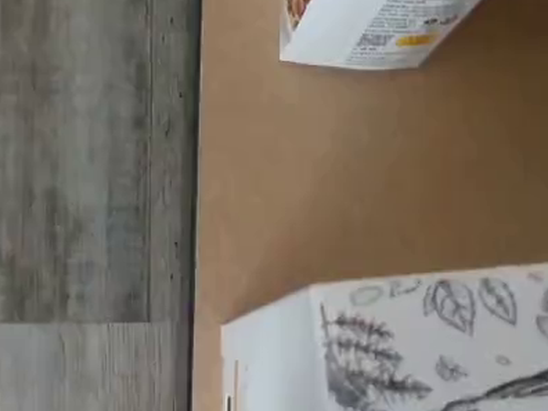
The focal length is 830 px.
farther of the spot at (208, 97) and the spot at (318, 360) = the spot at (208, 97)
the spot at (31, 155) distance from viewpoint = 38.9 centimetres
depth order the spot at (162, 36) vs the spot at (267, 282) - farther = the spot at (162, 36)
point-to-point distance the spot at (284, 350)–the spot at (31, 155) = 25.3 centimetres
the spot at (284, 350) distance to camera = 17.1 centimetres
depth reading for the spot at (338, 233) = 32.9 centimetres
